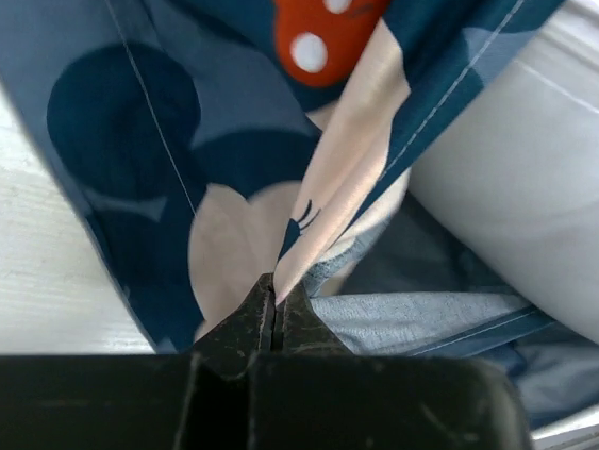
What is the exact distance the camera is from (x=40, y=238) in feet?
0.568

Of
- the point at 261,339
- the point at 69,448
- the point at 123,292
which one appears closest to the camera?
the point at 69,448

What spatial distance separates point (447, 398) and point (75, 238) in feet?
0.607

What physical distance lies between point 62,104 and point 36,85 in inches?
0.44

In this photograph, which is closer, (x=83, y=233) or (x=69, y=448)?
(x=69, y=448)

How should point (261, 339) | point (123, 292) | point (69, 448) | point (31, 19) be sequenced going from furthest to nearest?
point (123, 292)
point (31, 19)
point (261, 339)
point (69, 448)

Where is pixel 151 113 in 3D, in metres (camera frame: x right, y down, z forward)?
(-0.065, -0.049, 0.185)

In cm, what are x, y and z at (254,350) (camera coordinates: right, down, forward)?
(-0.9, 2.5, 8.2)

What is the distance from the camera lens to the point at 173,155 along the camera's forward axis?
0.188m

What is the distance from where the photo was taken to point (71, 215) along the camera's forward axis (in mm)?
181

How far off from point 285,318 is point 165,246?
4.47 inches

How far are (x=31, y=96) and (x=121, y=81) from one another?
0.116 feet

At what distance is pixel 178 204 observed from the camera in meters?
0.193

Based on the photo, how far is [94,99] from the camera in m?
0.177

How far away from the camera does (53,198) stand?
17.6cm

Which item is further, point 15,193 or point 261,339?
point 15,193

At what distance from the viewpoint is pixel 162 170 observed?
7.50 inches

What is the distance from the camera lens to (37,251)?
0.565 feet

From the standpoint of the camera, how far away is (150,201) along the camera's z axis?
193 millimetres

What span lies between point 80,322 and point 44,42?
0.383 feet

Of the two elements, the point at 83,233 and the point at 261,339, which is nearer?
the point at 261,339

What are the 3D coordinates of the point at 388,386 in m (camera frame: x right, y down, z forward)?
(0.007, 0.013, 0.032)

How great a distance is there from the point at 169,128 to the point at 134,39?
38 millimetres
